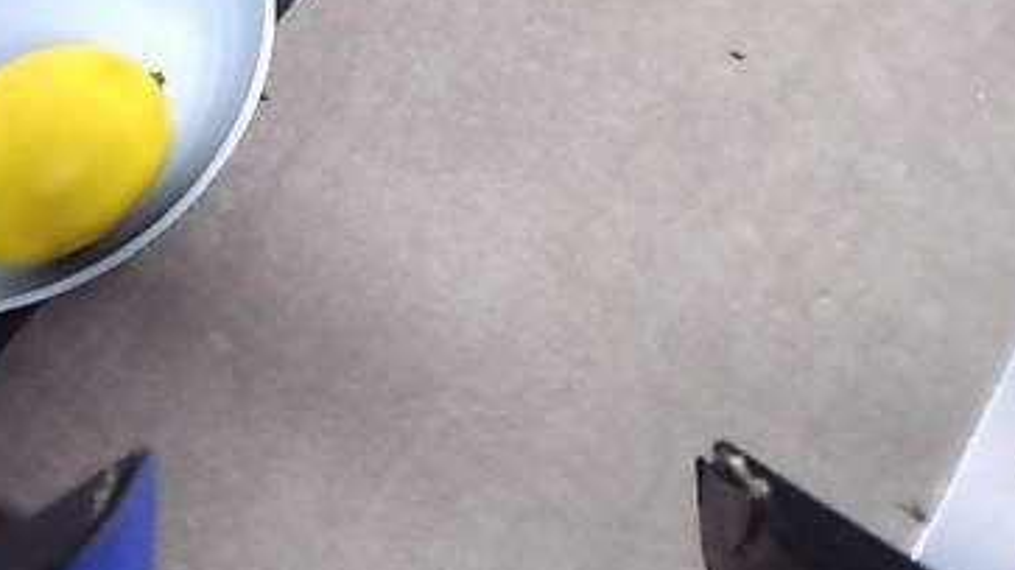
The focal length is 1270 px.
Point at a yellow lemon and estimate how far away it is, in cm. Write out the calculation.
Pixel: (54, 146)
Opposite edges: (46, 48), (46, 258)
Span in pixels = 258 - 48 = 210 px
Actual span: about 6.2 cm
Depth = focal length * actual span / span in pixels = 1270 * 6.2 / 210 = 37.5 cm
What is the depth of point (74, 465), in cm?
39.0
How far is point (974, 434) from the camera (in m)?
0.408
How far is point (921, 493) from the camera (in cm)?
40.0
